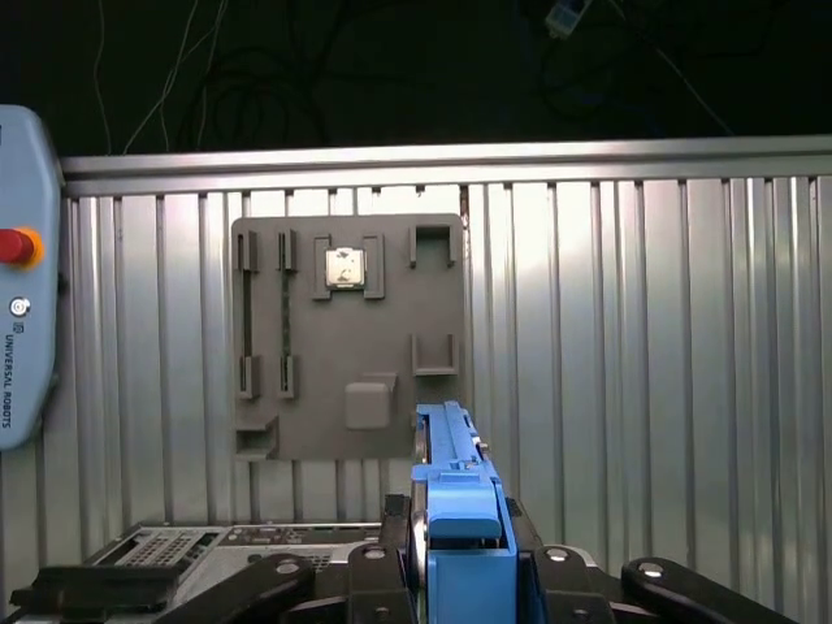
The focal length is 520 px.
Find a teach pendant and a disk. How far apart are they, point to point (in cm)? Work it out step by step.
Teach pendant: pixel (21, 285), depth ~ 43.5 cm
Disk: pixel (459, 514), depth ~ 12.0 cm
Offset in the image plane ~ 35.6 cm
Depth offset = 43.5 - 12.0 = 31.5 cm
Total distance = sqrt(offset in the image plane**2 + depth offset**2) = sqrt(35.6**2 + 31.5**2) = 47.5 cm
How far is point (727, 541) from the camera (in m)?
0.47
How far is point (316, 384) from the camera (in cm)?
46.1
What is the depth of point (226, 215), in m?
0.47
